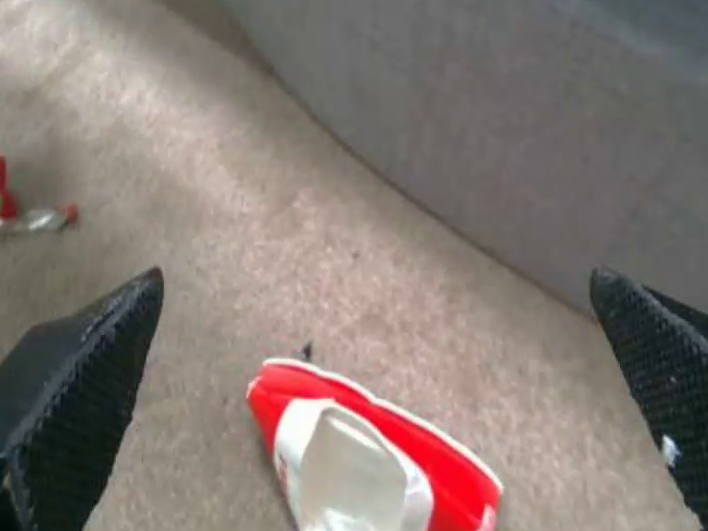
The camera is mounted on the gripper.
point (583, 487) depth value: 32.7 centimetres
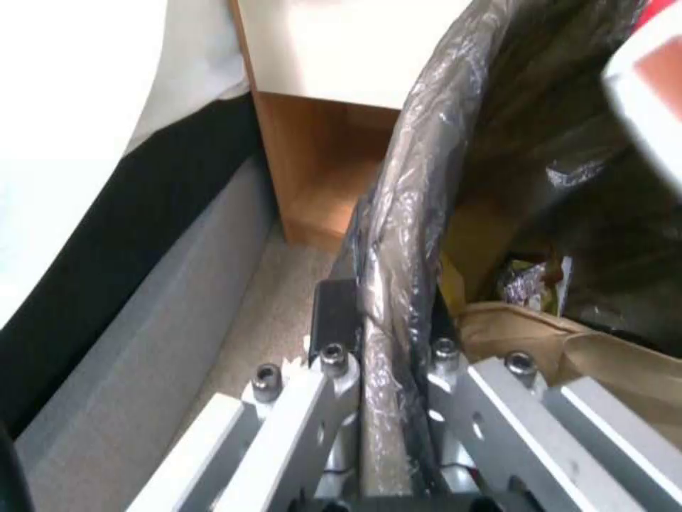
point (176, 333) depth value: 55.0 centimetres
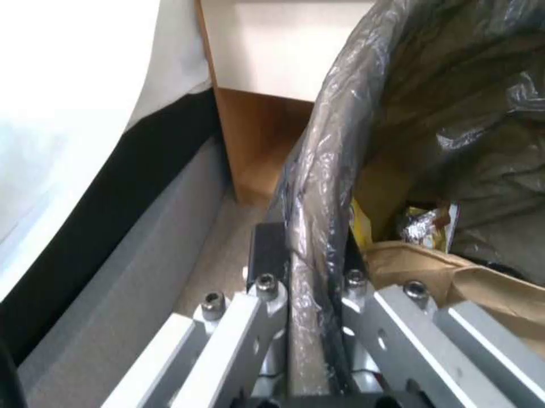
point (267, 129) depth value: 79.0 centimetres
